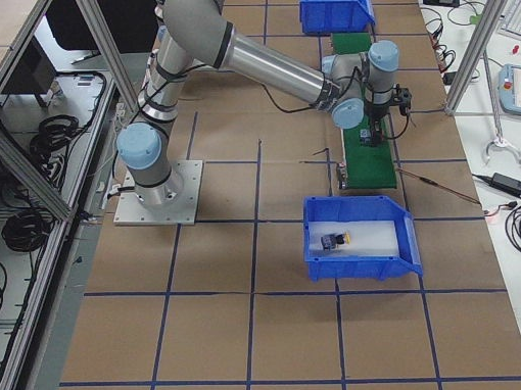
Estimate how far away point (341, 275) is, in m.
1.075
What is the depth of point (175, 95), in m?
1.028
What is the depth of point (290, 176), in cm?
126.5
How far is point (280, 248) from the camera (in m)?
1.134
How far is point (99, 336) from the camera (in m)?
1.006
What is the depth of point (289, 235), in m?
1.154
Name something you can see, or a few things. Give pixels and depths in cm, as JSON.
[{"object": "black power adapter", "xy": [498, 181], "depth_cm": 132.6}, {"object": "red black conveyor wire", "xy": [429, 181], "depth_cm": 124.1}, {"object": "reacher grabber tool", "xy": [500, 142], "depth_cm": 142.1}, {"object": "aluminium frame post", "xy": [478, 45], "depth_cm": 116.9}]
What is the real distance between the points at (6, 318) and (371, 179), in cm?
171.8
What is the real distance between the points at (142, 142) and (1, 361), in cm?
130.2
